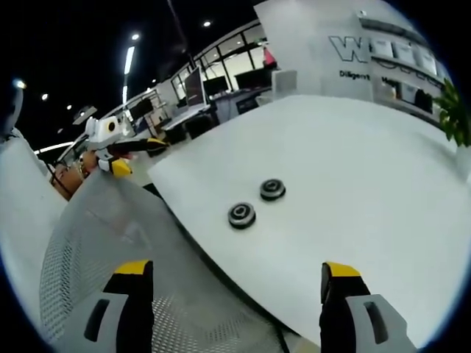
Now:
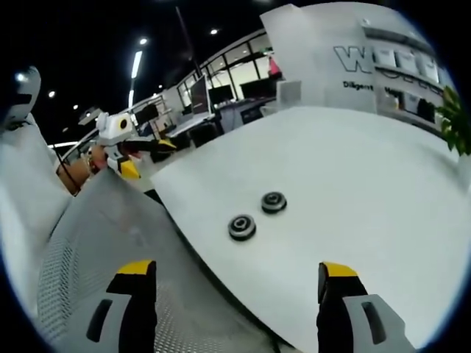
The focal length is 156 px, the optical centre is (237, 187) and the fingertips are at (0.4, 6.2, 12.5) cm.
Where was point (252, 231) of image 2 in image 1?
[252, 219]
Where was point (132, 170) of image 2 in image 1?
[125, 168]
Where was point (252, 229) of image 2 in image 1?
[252, 216]
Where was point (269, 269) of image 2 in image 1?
[270, 257]
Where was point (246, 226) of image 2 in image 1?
[246, 214]
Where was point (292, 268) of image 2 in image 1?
[293, 256]
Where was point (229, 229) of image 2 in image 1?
[229, 217]
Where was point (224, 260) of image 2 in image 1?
[224, 250]
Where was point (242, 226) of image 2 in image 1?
[242, 214]
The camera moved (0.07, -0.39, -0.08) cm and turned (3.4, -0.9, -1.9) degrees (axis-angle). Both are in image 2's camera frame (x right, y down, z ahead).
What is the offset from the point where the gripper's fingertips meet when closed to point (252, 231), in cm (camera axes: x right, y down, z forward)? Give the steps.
Same point in image 1: (252, 219)
Lens distortion: small
Corrected for the turn = (252, 219) rotated by (-3.4, 0.9, 1.9) degrees = (253, 229)
Disparity in y = 229 - 231 = -2 px, too small to triangulate
Estimated depth ≈ 22.3 cm
Right of the camera ≈ 2.2 cm
Down from the camera ≈ 6.5 cm
Offset = (right, down, depth) - fingertips = (2.2, 6.5, 22.3) - (0.4, 6.2, 12.5) = (1.8, 0.3, 9.8) cm
Between the fingers? no
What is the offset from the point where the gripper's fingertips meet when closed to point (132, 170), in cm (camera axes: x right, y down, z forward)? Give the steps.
Same point in image 1: (125, 168)
Lens distortion: too large to triangulate
Estimated depth ≈ 22.9 cm
Right of the camera ≈ -18.5 cm
Down from the camera ≈ -2.9 cm
Offset = (right, down, depth) - fingertips = (-18.5, -2.9, 22.9) - (0.4, 6.2, 12.5) = (-18.9, -9.1, 10.4) cm
Between the fingers? no
